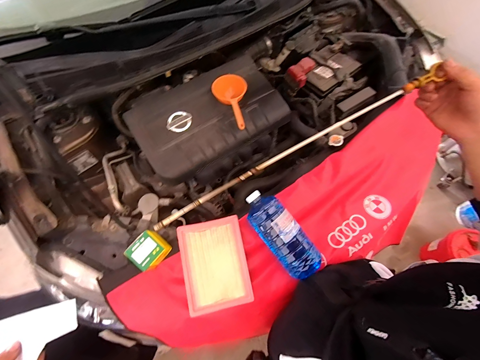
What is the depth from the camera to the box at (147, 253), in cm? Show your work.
Edge pixels: (161, 236), (134, 265)
Actual size across the view ~ 10.1 cm
Size in the image = sqrt((161 - 134)**2 + (265 - 236)**2) = 40 px
Focal length ~ 220 px
Distance = focal length * actual size / size in the image = 220 * 10.1 / 40 = 55.5 cm
